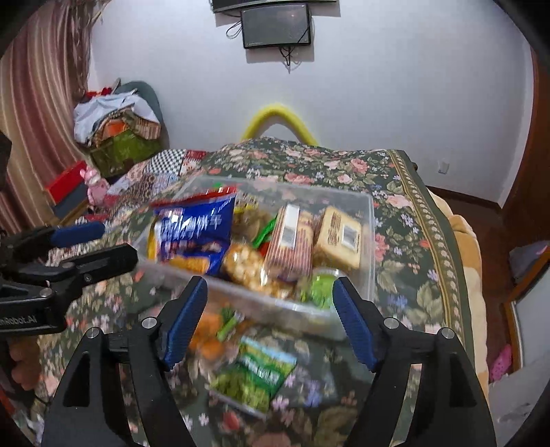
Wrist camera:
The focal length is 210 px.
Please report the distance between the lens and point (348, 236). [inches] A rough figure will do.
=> 9 inches
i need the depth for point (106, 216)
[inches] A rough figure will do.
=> 28 inches
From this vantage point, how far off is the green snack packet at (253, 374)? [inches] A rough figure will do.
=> 6 inches
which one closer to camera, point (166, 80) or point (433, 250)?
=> Point (433, 250)
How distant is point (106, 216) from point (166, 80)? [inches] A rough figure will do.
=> 44 inches
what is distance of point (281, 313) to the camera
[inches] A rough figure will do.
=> 7 inches
